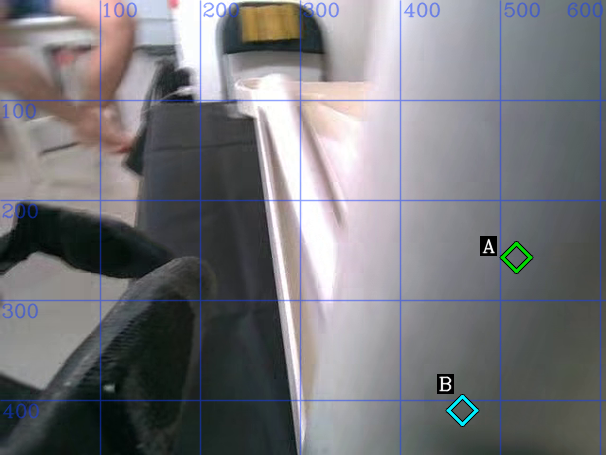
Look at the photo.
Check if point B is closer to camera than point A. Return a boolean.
true
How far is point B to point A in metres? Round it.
0.04 meters
